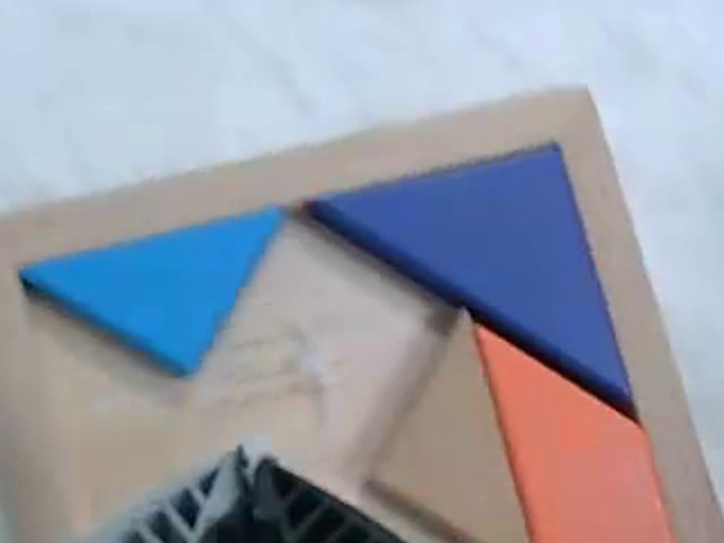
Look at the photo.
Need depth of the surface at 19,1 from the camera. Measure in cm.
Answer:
19.2 cm
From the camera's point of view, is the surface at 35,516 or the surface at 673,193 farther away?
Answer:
The surface at 673,193
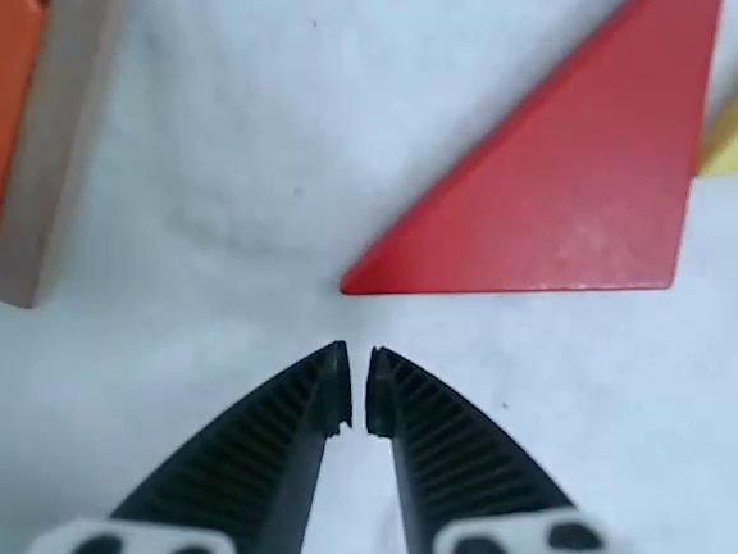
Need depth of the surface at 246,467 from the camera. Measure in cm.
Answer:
9.1 cm
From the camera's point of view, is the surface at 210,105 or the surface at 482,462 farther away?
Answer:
The surface at 210,105
